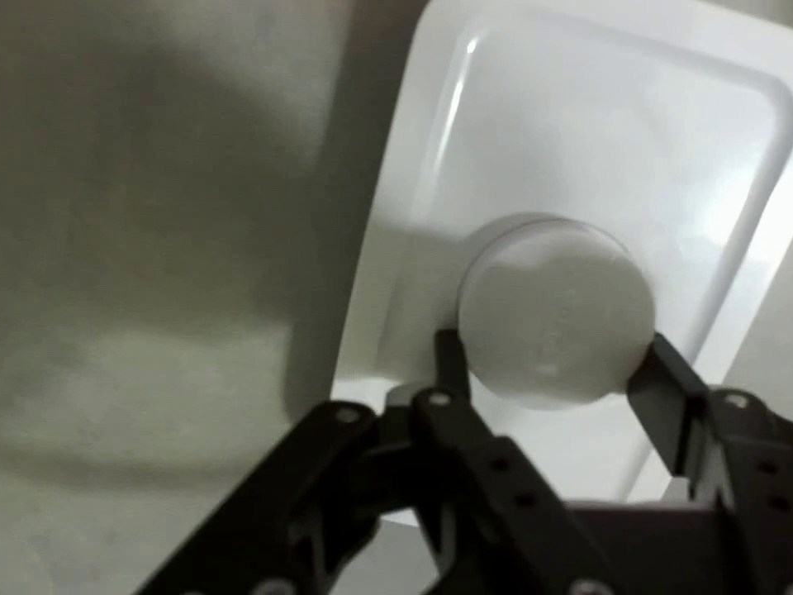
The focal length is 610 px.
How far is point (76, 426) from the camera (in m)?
0.203
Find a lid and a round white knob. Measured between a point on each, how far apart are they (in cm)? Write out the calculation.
Lid: at (616, 141), depth ≈ 16.3 cm
Round white knob: at (560, 305), depth ≈ 16.1 cm
Difference across the image ≈ 4.7 cm
Depth difference = 16.3 - 16.1 = 0.2 cm
Total distance = sqrt(difference across the image^2 + depth difference^2) = sqrt(4.7^2 + 0.2^2) = 4.7 cm
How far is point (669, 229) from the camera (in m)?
0.172
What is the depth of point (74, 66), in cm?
15.9
